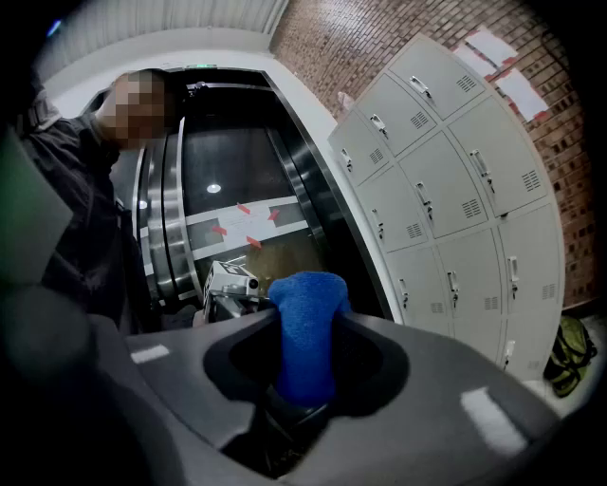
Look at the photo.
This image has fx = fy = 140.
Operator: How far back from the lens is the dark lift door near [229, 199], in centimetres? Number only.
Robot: 77.1
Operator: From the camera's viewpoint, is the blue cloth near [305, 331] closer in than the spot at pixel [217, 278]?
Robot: Yes
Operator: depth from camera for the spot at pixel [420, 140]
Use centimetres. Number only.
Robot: 44.8
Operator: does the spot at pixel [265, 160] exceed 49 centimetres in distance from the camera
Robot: Yes
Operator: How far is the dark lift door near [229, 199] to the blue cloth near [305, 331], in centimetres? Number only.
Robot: 87.8
